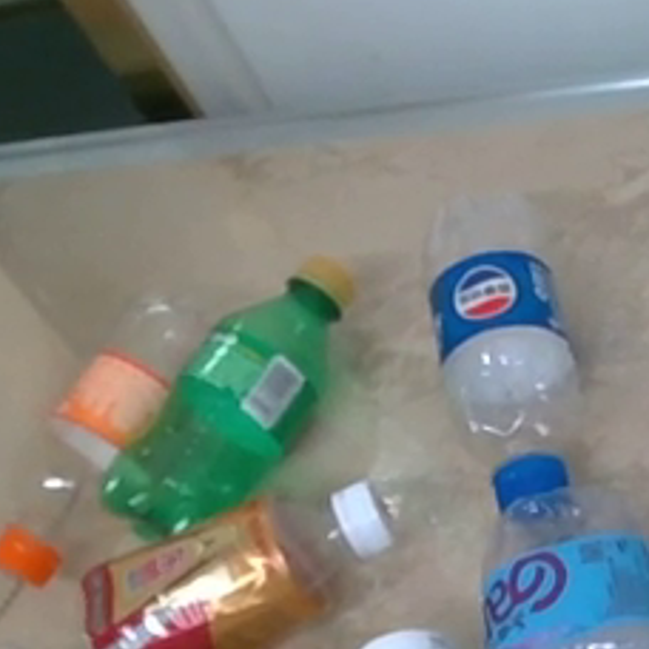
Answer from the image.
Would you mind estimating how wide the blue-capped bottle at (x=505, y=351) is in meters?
Around 0.053 m.

